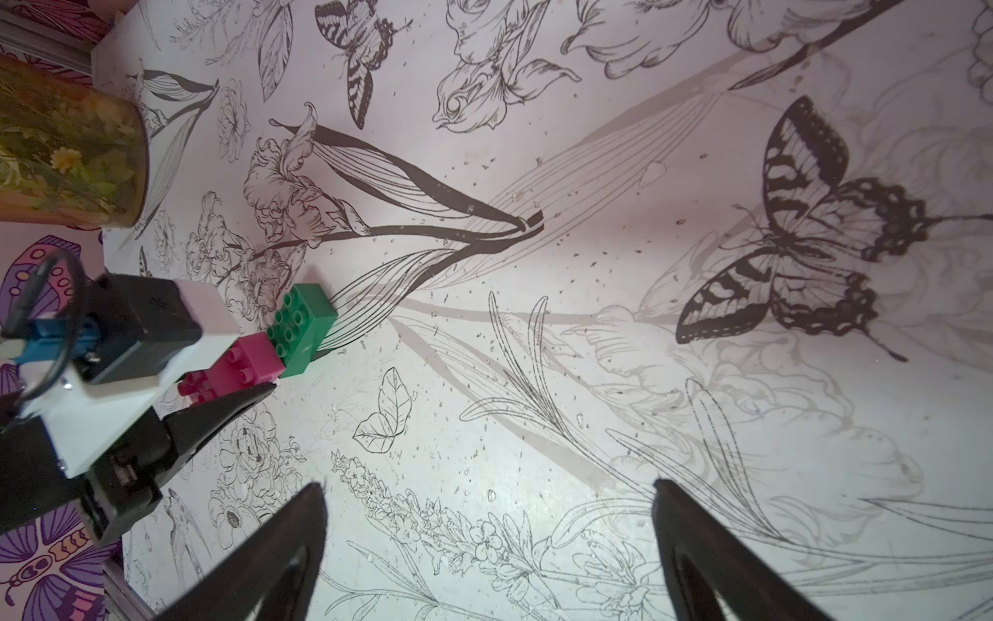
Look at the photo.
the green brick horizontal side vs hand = Left
